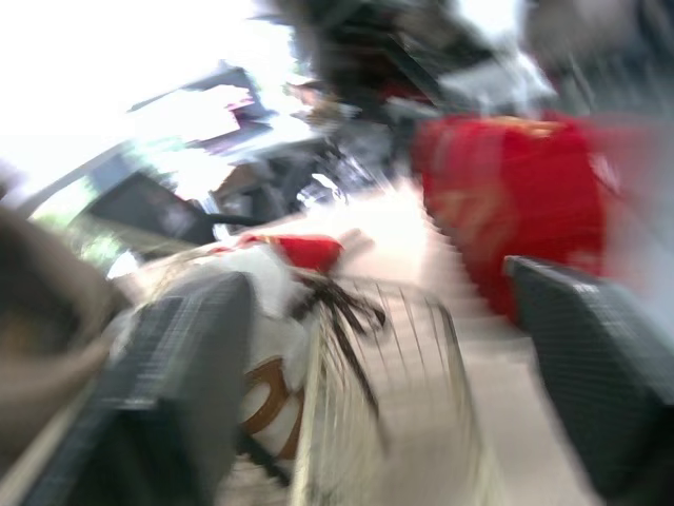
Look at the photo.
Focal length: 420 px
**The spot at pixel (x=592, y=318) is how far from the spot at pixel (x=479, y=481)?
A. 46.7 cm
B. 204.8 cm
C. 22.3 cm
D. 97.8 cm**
C

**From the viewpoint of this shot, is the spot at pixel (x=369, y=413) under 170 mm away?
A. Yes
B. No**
B

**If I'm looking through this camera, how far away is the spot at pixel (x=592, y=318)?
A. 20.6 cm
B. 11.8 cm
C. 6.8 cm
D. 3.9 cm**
C

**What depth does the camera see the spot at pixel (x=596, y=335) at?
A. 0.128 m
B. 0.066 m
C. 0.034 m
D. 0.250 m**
B

